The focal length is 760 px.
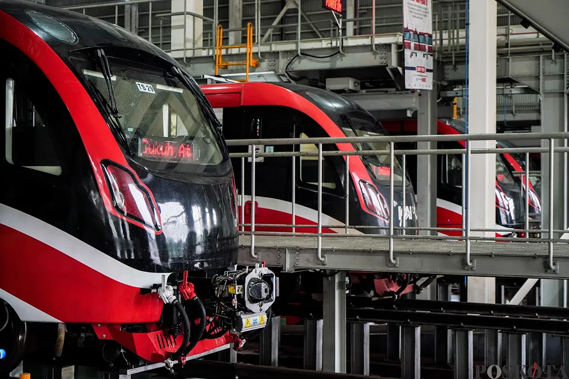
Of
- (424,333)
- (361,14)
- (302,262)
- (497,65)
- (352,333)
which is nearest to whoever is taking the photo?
(302,262)

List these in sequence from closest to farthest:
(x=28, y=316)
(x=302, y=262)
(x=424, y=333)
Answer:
(x=28, y=316), (x=302, y=262), (x=424, y=333)

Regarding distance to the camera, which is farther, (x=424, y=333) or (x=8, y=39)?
(x=424, y=333)

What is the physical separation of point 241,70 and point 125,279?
30.9 ft

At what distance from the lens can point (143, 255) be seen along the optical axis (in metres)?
5.26

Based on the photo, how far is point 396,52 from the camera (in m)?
12.2

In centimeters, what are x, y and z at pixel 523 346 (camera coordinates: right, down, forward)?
(243, 160, 772)

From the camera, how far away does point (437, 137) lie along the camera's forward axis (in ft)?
21.9

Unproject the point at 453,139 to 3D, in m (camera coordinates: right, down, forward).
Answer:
(1.45, -0.43, 6.50)

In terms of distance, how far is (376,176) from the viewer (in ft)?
31.3

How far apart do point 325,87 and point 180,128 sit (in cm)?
790

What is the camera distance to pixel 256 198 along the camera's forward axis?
9.44 meters

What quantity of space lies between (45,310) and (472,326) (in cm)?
479

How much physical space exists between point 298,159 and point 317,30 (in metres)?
12.3

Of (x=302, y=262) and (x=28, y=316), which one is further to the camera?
(x=302, y=262)

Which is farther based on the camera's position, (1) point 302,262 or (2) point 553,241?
(1) point 302,262

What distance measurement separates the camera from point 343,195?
8.97m

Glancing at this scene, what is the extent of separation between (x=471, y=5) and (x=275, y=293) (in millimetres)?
6590

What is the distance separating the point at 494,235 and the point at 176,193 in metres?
7.06

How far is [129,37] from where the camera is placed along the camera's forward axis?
613cm

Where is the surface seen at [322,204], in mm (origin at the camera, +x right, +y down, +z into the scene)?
(452, 185, 9102)

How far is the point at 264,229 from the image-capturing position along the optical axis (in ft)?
30.5

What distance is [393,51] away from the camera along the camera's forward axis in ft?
39.8
